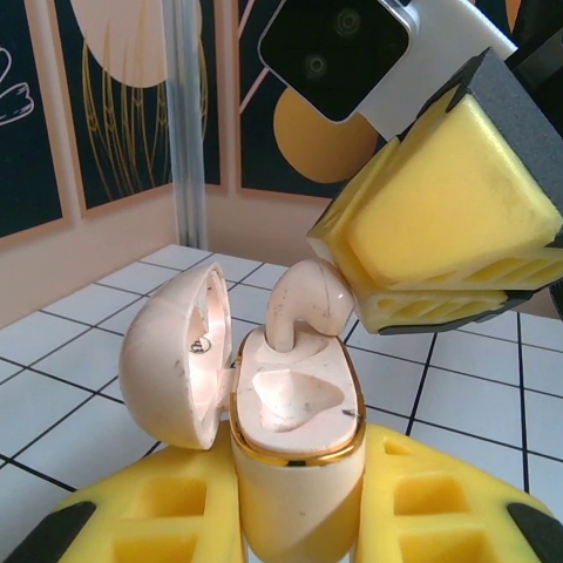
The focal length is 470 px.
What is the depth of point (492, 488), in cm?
6.5
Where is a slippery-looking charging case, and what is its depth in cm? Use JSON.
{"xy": [293, 401], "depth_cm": 8.1}
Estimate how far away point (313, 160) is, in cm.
76.7
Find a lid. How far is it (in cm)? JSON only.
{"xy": [176, 378], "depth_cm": 6.8}
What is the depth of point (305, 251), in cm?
83.3
